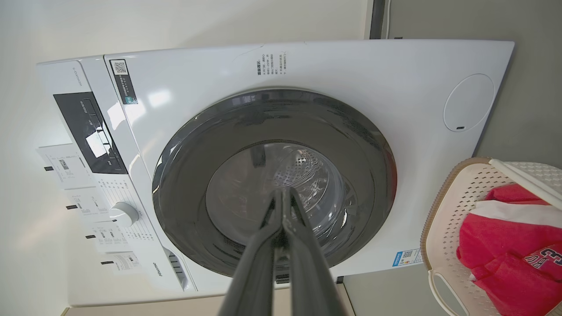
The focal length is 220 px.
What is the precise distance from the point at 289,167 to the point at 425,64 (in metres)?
0.298

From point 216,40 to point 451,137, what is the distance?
0.579m

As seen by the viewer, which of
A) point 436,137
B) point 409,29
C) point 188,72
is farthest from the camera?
point 409,29

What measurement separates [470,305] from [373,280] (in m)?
0.702

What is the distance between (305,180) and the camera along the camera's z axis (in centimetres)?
46.3

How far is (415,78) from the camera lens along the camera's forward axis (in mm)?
349

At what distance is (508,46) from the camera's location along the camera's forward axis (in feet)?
1.103

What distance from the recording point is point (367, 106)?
0.367 meters

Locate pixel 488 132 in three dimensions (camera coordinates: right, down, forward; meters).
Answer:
(0.426, -0.054, 0.423)

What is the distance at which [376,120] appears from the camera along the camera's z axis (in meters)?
0.380

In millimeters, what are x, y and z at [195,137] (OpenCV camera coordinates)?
(-137, -33, 338)

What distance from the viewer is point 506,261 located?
0.342m

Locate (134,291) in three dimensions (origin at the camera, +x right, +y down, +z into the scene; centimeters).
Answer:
(-57.4, 51.9, 80.2)

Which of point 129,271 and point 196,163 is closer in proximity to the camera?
point 196,163

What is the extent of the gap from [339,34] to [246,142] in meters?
0.416

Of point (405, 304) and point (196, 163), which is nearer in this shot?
point (196, 163)

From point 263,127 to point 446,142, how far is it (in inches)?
14.45

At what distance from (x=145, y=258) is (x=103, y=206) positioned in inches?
6.73

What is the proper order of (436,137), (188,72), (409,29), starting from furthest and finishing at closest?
(409,29), (436,137), (188,72)

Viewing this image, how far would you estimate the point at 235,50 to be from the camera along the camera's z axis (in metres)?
0.324

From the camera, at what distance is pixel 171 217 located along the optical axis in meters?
0.414

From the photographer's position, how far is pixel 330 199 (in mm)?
470

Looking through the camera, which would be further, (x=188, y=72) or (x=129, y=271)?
(x=129, y=271)
